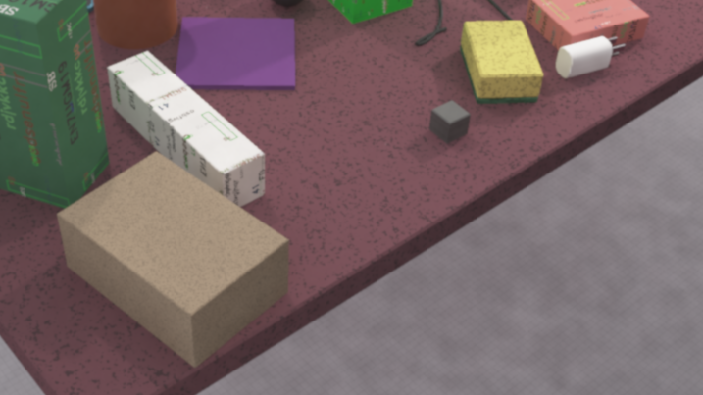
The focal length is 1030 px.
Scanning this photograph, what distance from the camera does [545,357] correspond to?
5.355 feet

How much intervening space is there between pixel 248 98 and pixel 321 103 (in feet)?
0.216

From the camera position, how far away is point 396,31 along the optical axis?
3.321 ft

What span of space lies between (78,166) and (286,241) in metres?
0.195

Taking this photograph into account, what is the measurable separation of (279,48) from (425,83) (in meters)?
0.143

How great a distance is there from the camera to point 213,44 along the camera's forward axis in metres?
0.972

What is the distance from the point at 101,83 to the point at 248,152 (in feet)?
0.673

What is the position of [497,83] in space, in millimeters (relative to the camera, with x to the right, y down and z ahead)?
(131, -102, 919)

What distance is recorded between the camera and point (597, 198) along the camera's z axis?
6.262ft

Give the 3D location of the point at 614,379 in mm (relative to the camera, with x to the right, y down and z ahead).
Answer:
(408, 283, 1608)

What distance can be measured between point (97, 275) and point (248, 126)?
219 millimetres

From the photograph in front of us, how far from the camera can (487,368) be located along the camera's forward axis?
1610mm

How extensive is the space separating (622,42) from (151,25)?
0.458 meters

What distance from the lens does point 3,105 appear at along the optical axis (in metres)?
0.752

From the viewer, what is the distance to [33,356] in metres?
0.703

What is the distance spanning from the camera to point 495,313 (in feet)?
5.554

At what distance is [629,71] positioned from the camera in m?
0.984

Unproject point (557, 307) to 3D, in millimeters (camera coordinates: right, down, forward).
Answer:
(341, 182, 1710)
